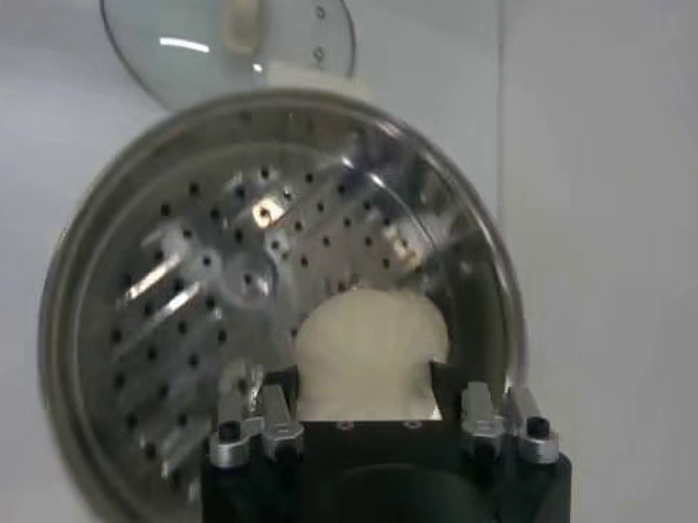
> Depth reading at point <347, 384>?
22.8 cm
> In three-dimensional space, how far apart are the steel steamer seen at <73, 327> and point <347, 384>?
15.9 cm
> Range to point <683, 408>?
41.0 cm
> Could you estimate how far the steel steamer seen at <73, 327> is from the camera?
26.0 cm
